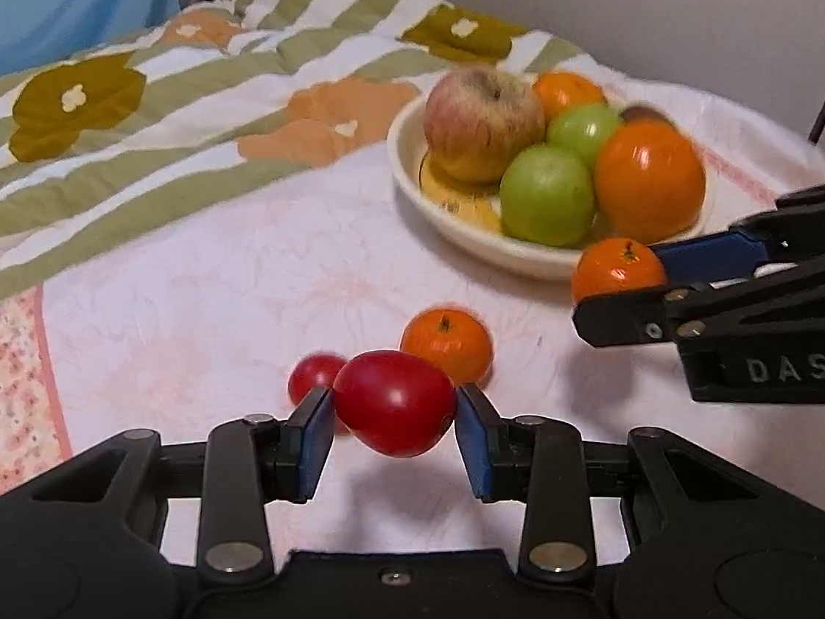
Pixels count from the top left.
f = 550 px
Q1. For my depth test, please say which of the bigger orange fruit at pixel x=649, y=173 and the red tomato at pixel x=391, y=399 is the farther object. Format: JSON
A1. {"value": "bigger orange fruit"}

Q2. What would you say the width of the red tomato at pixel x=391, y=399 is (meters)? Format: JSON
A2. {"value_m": 0.033}

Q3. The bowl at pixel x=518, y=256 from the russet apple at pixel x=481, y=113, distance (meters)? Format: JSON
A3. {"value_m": 0.086}

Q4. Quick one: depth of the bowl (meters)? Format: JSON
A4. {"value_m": 0.251}

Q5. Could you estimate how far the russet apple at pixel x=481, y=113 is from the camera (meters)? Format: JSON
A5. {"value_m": 0.286}

